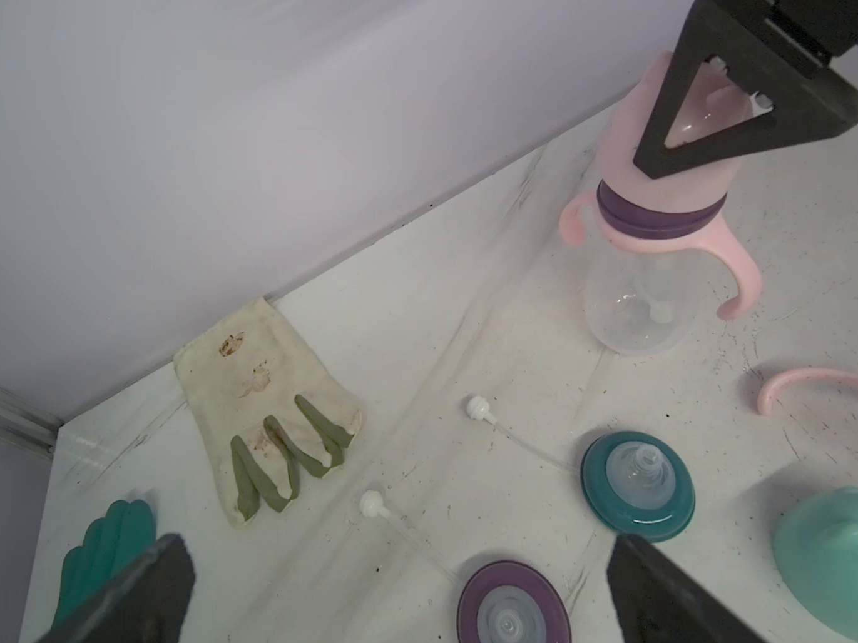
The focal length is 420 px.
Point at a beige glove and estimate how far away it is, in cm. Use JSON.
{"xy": [276, 417], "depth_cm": 41.3}
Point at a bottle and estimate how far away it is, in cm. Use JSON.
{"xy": [661, 219], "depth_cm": 23.7}
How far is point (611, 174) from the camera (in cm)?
24.3
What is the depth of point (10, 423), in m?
0.504
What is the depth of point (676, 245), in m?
0.246
